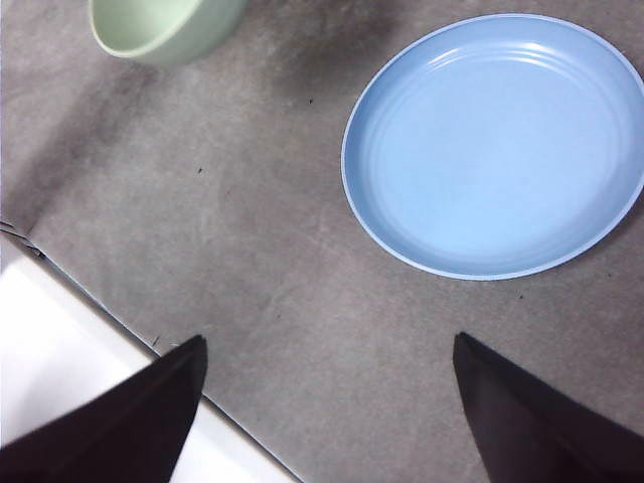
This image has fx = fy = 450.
Measured from the camera, the blue plate at (493, 146) is 33.1 centimeters away.
To be in line with the green bowl at (142, 20), the fingertips should slide 13.8 centimeters to the left.
Relative to where the jaws point in the wrist view, the blue plate at (493, 146) is 1.6 centimeters up.
For the fingers to line up with the blue plate at (493, 146), the hand should shift 11.8 centimeters to the right.
The up/down offset of the green bowl at (142, 20) from the tool axis, in the gripper frame, is 10.1 centimeters up.
